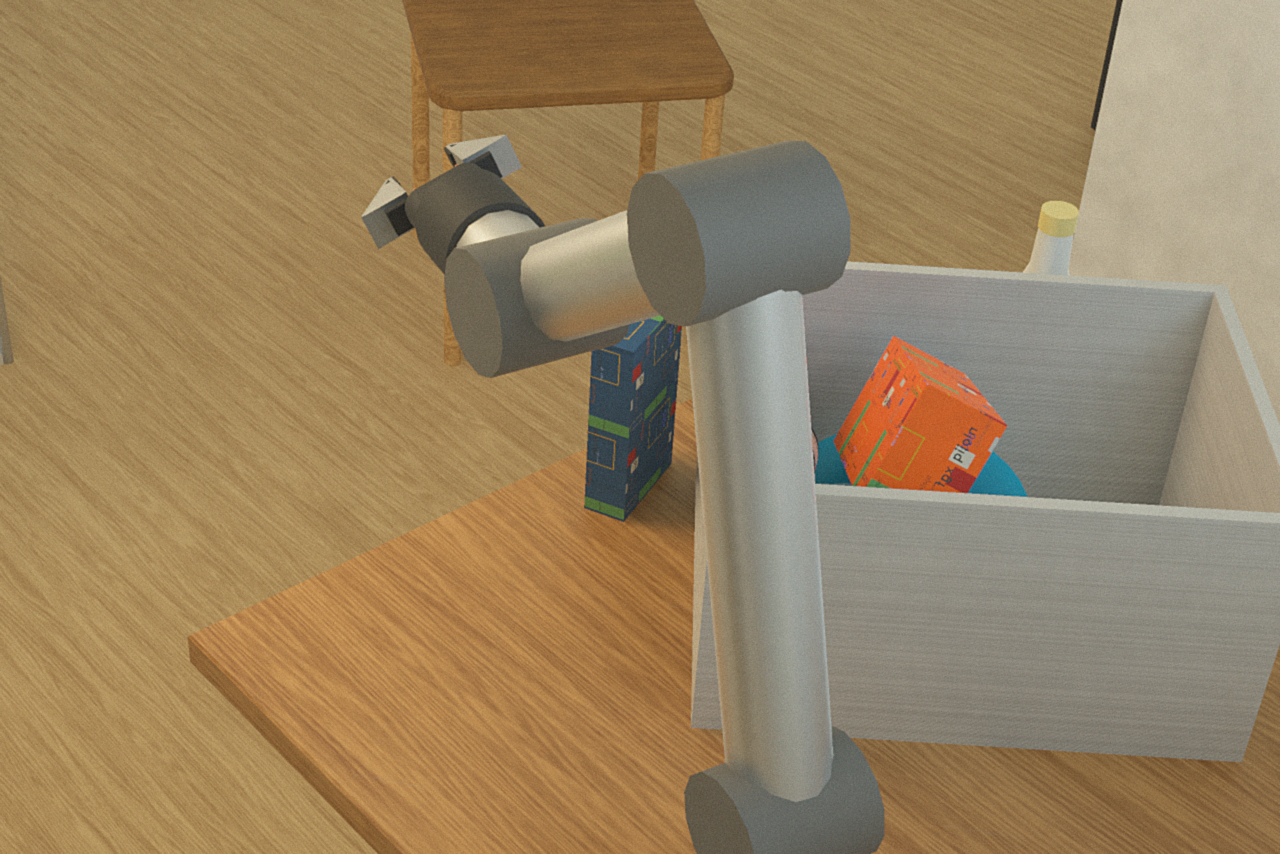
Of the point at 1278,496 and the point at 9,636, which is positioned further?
the point at 9,636

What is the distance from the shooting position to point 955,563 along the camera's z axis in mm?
1351

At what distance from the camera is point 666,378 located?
1.62 metres

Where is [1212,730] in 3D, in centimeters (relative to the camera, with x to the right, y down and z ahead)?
(41.0, 21.7, 143.3)

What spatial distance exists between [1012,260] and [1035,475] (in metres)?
1.78

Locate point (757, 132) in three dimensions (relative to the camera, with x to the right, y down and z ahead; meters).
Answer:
(0.218, -0.546, 3.713)

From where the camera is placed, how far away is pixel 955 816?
1393mm

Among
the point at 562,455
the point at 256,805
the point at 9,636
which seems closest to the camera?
the point at 256,805

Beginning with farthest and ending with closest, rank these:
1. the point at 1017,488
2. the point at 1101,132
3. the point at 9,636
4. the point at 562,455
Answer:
the point at 562,455 → the point at 9,636 → the point at 1101,132 → the point at 1017,488

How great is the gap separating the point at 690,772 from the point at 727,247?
0.51 meters

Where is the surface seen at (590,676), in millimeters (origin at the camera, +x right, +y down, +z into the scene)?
(-37, 185, 1487)

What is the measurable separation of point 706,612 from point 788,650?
0.833 ft

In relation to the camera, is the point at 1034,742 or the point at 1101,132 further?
the point at 1101,132

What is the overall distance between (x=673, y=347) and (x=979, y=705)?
38.9cm

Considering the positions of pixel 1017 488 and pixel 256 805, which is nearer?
pixel 1017 488

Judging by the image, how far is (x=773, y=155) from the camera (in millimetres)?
1063

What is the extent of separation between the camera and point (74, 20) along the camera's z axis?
3.94 metres

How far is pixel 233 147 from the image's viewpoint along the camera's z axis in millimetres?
3561

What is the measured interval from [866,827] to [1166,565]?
307 mm

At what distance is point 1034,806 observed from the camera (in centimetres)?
140.4

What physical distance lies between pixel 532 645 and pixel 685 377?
1.57 m

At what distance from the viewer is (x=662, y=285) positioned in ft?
3.51

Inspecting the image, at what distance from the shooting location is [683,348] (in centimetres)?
311.6
